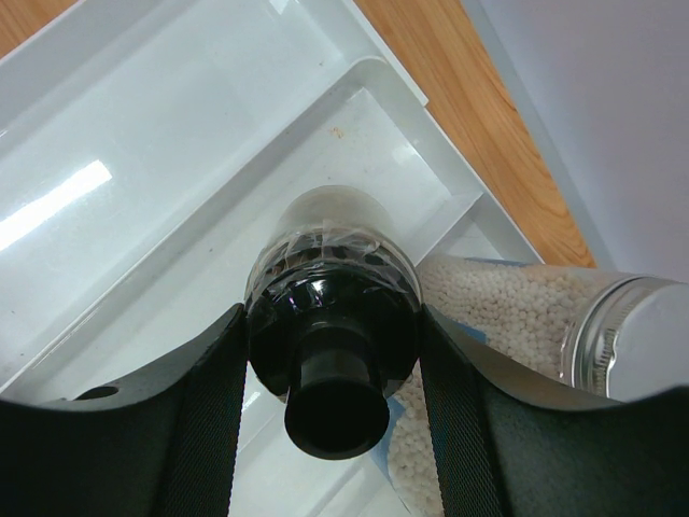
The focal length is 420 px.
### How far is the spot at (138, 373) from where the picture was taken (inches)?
3.3 in

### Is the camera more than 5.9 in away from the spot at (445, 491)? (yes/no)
no

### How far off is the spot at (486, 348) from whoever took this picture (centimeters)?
10.0 cm

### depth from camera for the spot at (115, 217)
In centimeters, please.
21.8 cm

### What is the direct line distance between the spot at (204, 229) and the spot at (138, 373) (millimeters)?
154 mm

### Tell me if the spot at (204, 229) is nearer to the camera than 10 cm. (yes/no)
no

